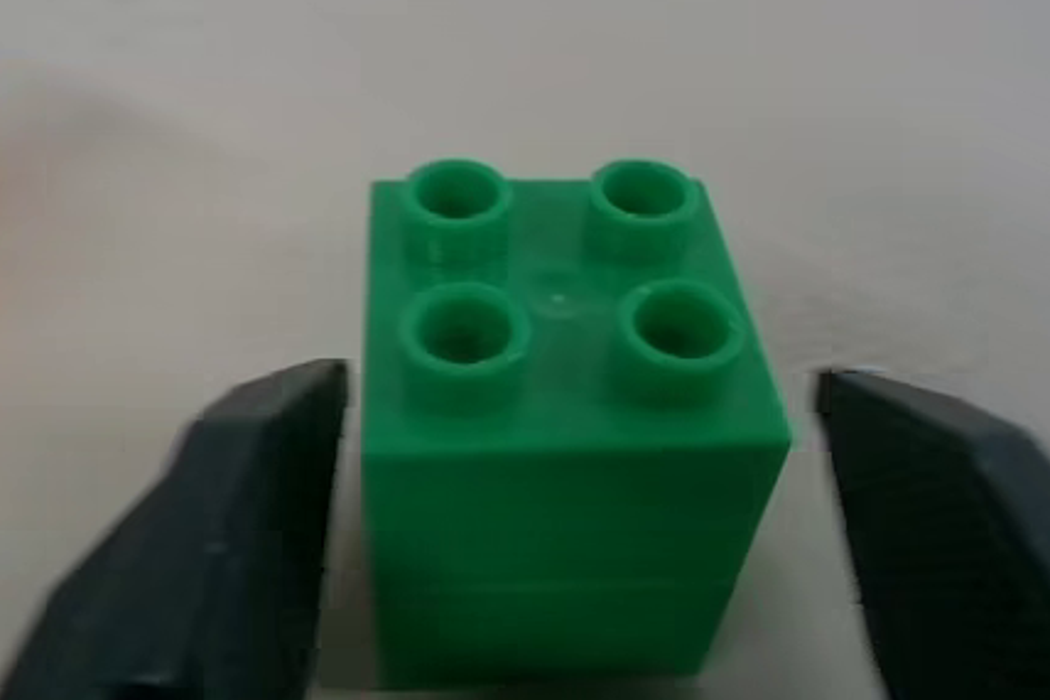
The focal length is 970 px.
Q: What is the true length of the green cube near <580, 433>, not its size in pixels? Tell me briefly.
A: In real life, the green cube near <580, 433> is about 5.0 cm long.
Q: How wide should I open the fingers to get around the green cube near <580, 433>? Tell me briefly.
A: A grasp on the green cube near <580, 433> requires a jaw opening of about 3.3 cm.
